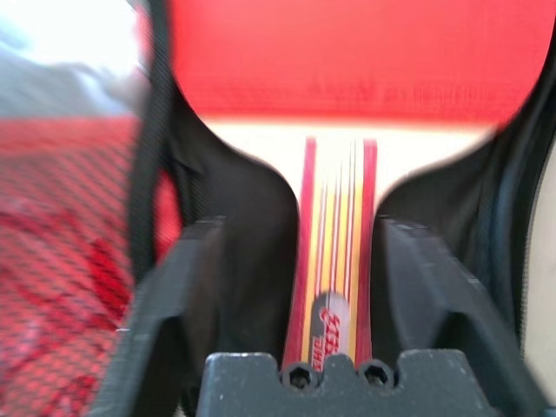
**Question:** From where this photo was taken, how far away is the spot at pixel (168,314) (cm)? Roughly is fine. Return JSON.
**Answer:** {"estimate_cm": 6}

**Question:** Depth to the spot at pixel (278,175), please. Measure in cm. Roughly is fine. Return JSON.
**Answer:** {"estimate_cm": 11}

**Question:** camera to the spot at pixel (175,352) longer than camera to the spot at pixel (397,248)? Return JSON.
**Answer:** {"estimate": false}

**Question:** Which has the lower depth value, the spot at pixel (463,286) or the spot at pixel (368,115)? Return JSON.
**Answer:** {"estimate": "spot at pixel (463,286)"}

**Question:** 11 centimetres — is the spot at pixel (170,40) closer than that to the camera? Return JSON.
**Answer:** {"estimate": false}

**Question:** Please give distance of the spot at pixel (463,286) from the spot at pixel (368,115). Measure in cm. Roughly is fine. Return JSON.
**Answer:** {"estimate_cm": 6}

**Question:** Distance, the spot at pixel (278,175) to the spot at pixel (397,248) (cm)? Roughly is fine. Return JSON.
**Answer:** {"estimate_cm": 4}

